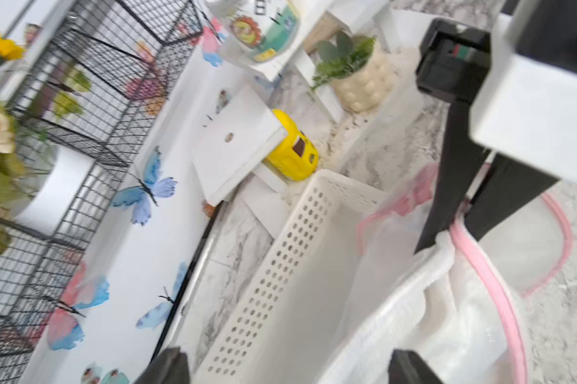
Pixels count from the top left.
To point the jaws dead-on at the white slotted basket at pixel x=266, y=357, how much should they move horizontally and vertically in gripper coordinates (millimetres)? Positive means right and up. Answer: [-27, -346]
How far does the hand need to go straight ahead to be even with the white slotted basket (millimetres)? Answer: 256
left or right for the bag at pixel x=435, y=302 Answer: right
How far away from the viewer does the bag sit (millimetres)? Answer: 146
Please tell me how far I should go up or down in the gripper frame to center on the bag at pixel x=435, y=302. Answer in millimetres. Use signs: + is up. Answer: -23
